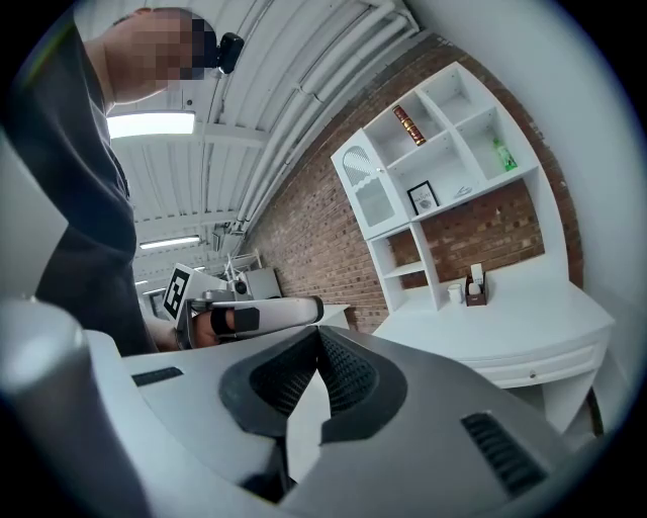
Prompt: So which is further, the spot at column 194, row 251 or the spot at column 239, row 353? Tell me briefly.
Response: The spot at column 194, row 251 is deeper.

Prompt: How far away does the spot at column 364, row 132 sit from the point where this was shot in metres? Tell me briefly.
Response: I'd say 0.78 m.

Prompt: Tell me which of the spot at column 342, row 216 and the spot at column 260, row 226 sits nearer to the lens. Tell me briefly.
Response: The spot at column 342, row 216 is closest.

Prompt: If I'm looking through this camera, how far away is the spot at column 360, row 286 in metres? Tell me briefly.
Response: About 1.44 m.

Prompt: Say how far the spot at column 364, row 132 is from the spot at column 194, row 251. In metres, please. Tell me briefly.
Response: 5.37 m

Prompt: What's the camera depth reading for the spot at column 318, row 145 in metres? Tell me briefly.
Response: Looks like 1.49 m.

